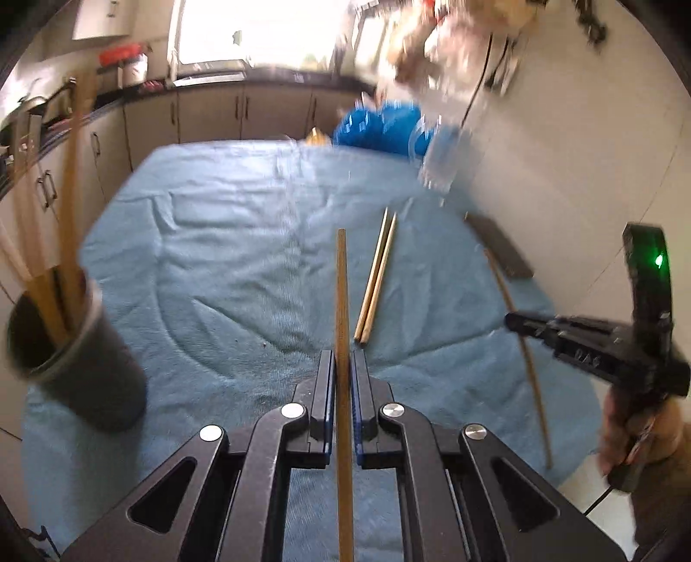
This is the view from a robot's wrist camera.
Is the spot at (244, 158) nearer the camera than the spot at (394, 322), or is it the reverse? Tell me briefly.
The spot at (394, 322).

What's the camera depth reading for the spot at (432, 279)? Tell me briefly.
Roughly 319 millimetres.

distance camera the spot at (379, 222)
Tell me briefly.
375 millimetres, roughly.

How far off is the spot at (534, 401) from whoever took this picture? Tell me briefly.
Estimated at 223 millimetres.

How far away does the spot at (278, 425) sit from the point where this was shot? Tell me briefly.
About 69 millimetres from the camera.

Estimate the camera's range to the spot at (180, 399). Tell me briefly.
Estimated at 161 millimetres.

